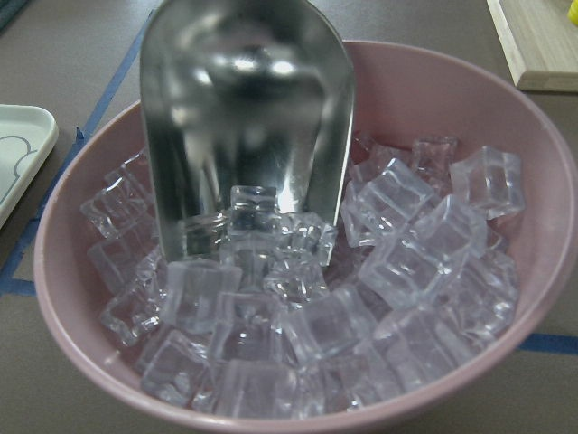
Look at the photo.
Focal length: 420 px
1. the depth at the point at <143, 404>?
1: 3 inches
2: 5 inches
2
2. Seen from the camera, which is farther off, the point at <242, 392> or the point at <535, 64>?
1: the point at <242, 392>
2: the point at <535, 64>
2
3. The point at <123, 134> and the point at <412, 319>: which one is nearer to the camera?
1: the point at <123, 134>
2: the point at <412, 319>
2
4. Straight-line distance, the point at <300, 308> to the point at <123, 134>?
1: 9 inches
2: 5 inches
2
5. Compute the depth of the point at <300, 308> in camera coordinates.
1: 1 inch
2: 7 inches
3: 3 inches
2
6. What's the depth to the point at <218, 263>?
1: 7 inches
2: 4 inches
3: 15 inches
1
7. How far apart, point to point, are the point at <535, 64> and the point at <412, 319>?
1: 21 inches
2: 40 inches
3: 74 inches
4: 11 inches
4
